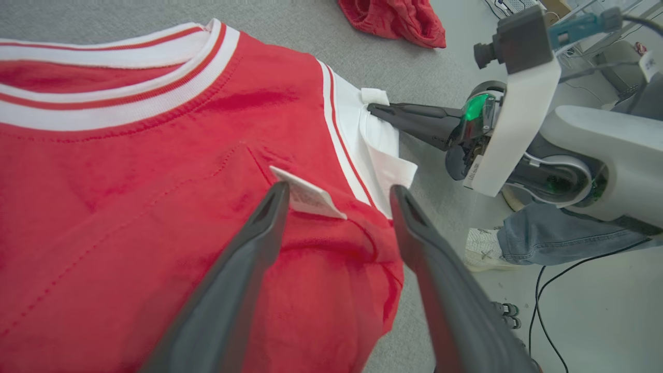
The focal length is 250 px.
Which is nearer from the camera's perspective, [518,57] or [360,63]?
[518,57]

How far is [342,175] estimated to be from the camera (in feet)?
0.562

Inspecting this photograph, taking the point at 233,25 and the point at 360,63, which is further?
the point at 360,63

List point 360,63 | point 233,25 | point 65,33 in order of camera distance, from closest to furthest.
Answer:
point 65,33 < point 233,25 < point 360,63

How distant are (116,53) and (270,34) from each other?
0.114m

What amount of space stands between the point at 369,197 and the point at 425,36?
8.51 inches

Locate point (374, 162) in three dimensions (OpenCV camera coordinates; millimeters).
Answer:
(33, -13, 193)

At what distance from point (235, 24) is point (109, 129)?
0.419 feet

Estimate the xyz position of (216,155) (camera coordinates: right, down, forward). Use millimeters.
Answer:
(-59, -12, 130)

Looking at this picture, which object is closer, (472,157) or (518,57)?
(518,57)

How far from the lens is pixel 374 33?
0.258m

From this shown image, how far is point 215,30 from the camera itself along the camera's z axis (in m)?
0.149

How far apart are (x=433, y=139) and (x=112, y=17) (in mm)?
238

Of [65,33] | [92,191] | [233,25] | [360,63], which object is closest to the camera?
[92,191]

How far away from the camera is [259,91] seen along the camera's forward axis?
153 mm

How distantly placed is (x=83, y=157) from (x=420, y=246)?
0.145 metres

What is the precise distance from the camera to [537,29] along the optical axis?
0.136 meters

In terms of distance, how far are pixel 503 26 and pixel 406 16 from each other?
12.4 centimetres

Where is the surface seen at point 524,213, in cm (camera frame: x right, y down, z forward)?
(47.2, 8.2, 60.1)

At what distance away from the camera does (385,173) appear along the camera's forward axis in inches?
7.44

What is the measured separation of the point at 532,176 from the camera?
17.3 centimetres

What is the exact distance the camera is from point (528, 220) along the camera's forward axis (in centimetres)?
58.4

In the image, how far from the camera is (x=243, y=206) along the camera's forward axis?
122mm
